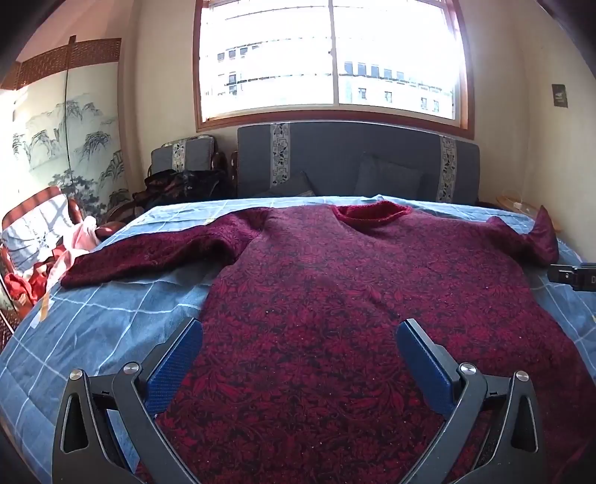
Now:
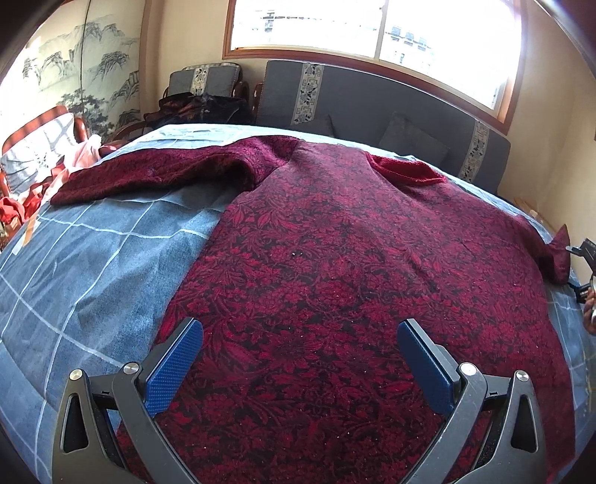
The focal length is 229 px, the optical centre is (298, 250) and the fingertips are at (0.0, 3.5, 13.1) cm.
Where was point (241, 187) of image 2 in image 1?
[225, 261]
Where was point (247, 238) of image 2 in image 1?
[230, 305]
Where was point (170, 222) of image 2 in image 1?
[169, 299]
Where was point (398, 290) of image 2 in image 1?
[357, 325]
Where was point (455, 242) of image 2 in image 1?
[418, 268]
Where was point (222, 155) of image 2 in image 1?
[204, 236]
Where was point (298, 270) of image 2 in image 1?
[271, 324]
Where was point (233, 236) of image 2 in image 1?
[220, 305]
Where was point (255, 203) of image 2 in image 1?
[234, 275]
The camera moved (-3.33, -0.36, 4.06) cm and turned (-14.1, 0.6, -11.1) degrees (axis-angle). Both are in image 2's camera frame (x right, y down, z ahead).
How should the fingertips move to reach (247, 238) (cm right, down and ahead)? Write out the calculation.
Same point in image 1: (230, 305)
Lens distortion: too large to triangulate
Depth ≈ 18.1 cm
Right of the camera = (x - centre x) * depth / focal length = (247 - 298) * 18.1 / 229 = -4.0 cm
Down from the camera = (y - centre y) * depth / focal length = (238 - 250) * 18.1 / 229 = -0.9 cm
Offset = (right, down, depth) - fingertips = (-4.0, -0.9, 18.1) - (0.0, 3.5, 13.1) = (-4.0, -4.4, 5.0) cm
Would closing now pinch that exact spot? no
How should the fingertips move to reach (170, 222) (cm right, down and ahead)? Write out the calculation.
Same point in image 1: (169, 299)
Lens distortion: too large to triangulate
Depth ≈ 21.6 cm
Right of the camera ≈ -13.7 cm
Down from the camera ≈ -2.9 cm
Offset = (right, down, depth) - fingertips = (-13.7, -2.9, 21.6) - (0.0, 3.5, 13.1) = (-13.7, -6.4, 8.5) cm
Would closing now pinch that exact spot? no
